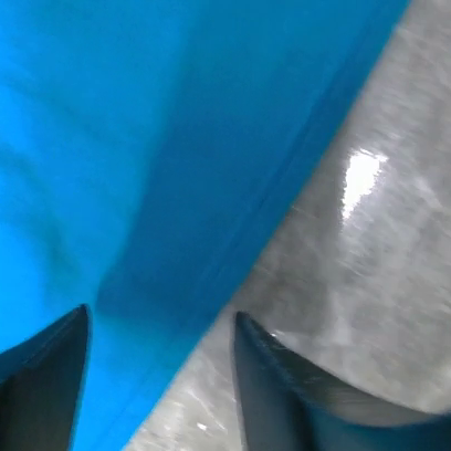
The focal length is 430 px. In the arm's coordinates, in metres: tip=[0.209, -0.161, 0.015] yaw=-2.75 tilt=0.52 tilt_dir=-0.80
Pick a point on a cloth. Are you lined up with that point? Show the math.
Cloth: pixel (40, 157)
Spot straight below the gripper: (165, 310)
Gap right in the picture ≈ -0.041 m
Gap up in the picture ≈ 0.053 m
Picture right, in the arm's axes = (cos(yaw), sin(yaw)) = (cos(-2.75), sin(-2.75)) = (-0.924, -0.382)
Picture up, in the arm's axes = (-sin(yaw), cos(yaw)) = (0.382, -0.924)
Move = gap right × picture right + gap up × picture up = -0.041 × (-0.924, -0.382) + 0.053 × (0.382, -0.924) = (0.058, -0.033) m
Target = tip + move = (0.209, -0.161) + (0.058, -0.033) = (0.267, -0.194) m
Distance to move = √(0.058² + (-0.033)²) = 0.067 m
Lined up (within 0.02 m)? 0.067 ≥ 0.02, so no
